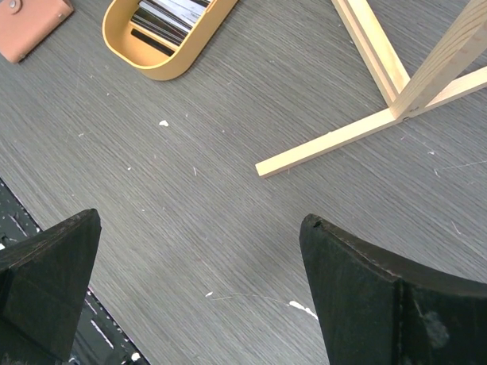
Centering the tool tip on the card holder near (29, 13) calls for a sideways translation of 21.4 centimeters left.
From the lens, the card holder near (29, 13) is about 42.5 centimeters away.
